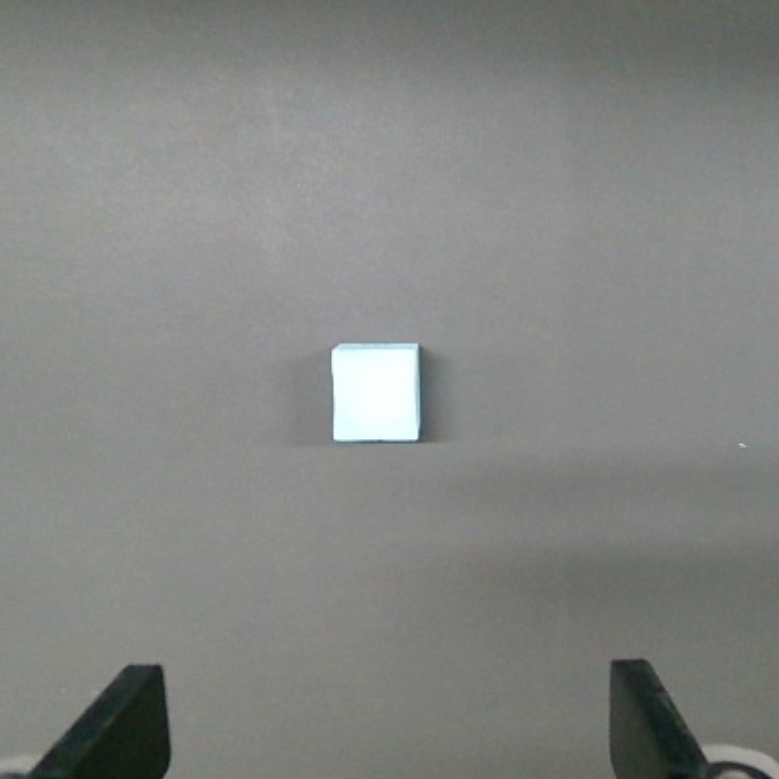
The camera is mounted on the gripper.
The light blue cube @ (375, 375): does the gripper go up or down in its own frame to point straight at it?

Go up.

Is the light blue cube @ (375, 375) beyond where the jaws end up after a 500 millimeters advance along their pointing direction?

no

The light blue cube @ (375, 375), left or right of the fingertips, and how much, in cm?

From here, 3.5 centimeters to the left.

